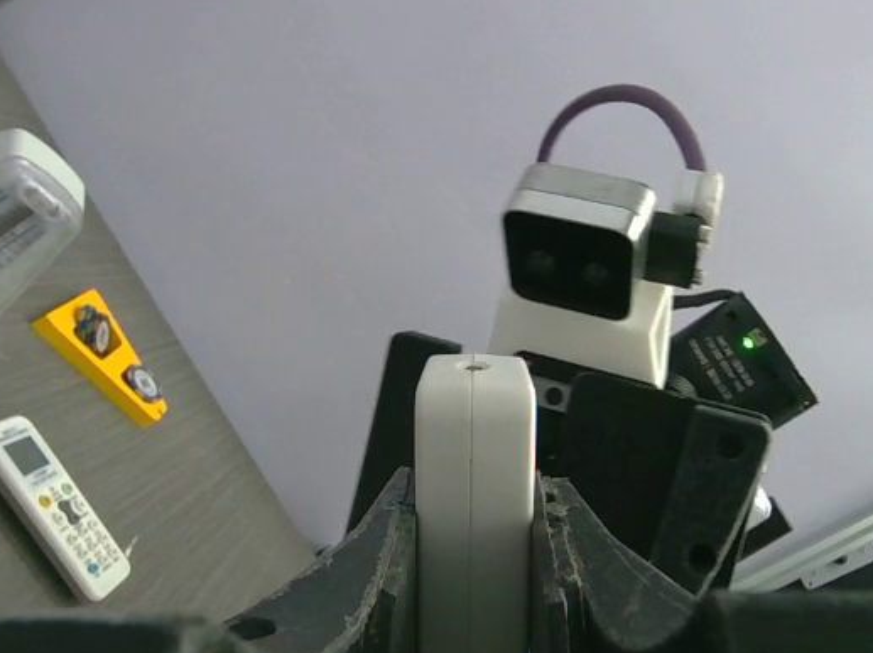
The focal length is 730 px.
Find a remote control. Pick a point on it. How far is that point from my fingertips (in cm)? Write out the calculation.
Where the fingertips would meet: at (483, 483), depth ≈ 14.9 cm
Remote control: at (24, 468), depth ≈ 46.3 cm
Ahead = object depth - fingertip depth = 46.3 - 14.9 = 31.4 cm
Right of the fingertips ≈ -30.1 cm
Down from the fingertips ≈ 2.9 cm
Distance = sqrt(ahead^2 + right^2 + down^2) = sqrt(31.4^2 + (-30.1)^2 + 2.9^2) = 43.6 cm
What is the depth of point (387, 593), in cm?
8.8
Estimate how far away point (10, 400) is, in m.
0.51
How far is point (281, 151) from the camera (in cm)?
81.8
